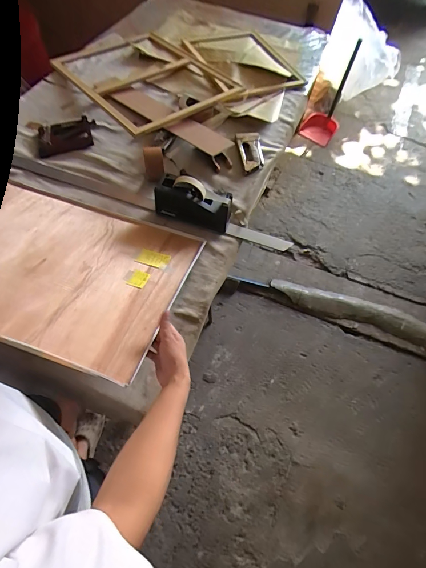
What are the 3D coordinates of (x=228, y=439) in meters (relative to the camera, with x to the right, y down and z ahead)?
(0.061, 0.628, 1.346)

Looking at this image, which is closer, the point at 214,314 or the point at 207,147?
the point at 207,147

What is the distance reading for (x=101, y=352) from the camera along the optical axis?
588 mm

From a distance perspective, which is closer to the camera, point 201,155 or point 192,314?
point 192,314

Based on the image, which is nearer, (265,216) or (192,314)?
(192,314)

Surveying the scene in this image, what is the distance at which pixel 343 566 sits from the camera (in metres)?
1.184

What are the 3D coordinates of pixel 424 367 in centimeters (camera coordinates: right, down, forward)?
(98.6, 39.0, 155.5)

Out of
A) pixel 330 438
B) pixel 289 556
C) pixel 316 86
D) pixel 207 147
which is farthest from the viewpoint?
pixel 316 86

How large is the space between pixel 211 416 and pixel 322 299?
796 millimetres

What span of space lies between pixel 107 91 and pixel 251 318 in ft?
3.641

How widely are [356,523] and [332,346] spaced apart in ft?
2.242

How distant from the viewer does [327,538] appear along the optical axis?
47.59 inches

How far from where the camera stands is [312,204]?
2.015 m

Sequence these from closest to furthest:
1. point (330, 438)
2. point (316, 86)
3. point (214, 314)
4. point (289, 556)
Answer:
point (289, 556), point (330, 438), point (214, 314), point (316, 86)

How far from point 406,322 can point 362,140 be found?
1.443 meters

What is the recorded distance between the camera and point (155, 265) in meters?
0.791

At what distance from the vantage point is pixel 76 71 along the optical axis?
4.147 feet

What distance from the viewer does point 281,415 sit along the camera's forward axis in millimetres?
1407

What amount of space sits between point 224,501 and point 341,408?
614 millimetres

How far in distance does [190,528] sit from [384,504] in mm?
744

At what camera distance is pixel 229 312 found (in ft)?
5.334

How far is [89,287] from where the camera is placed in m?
0.694

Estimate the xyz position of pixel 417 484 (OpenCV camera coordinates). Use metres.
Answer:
(0.801, 0.787, 1.308)
